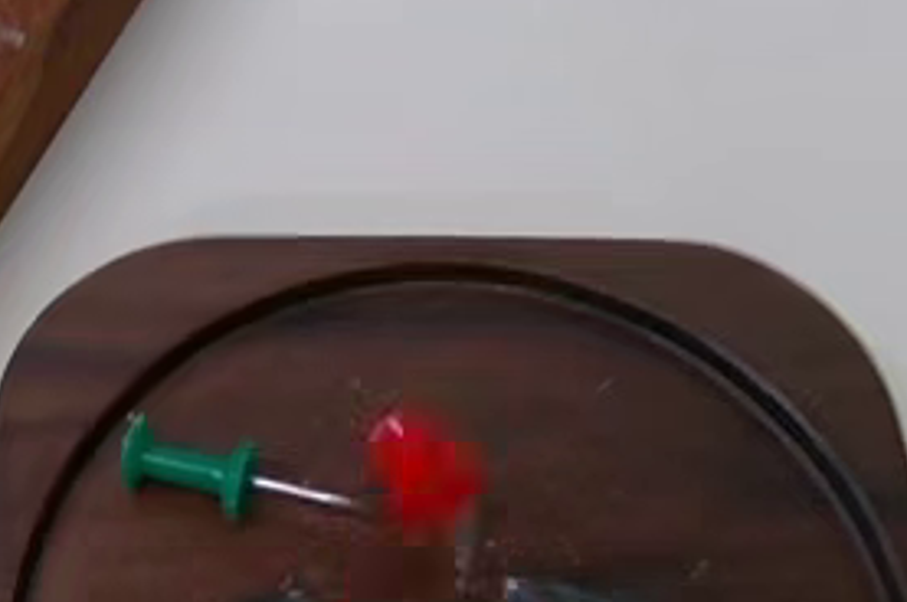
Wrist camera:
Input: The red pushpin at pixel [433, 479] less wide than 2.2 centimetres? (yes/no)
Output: yes
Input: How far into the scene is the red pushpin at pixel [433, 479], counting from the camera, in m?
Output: ~0.121 metres
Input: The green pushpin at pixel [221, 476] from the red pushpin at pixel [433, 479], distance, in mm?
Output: ~20 millimetres
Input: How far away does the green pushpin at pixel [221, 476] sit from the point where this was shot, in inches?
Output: ~4.8 inches
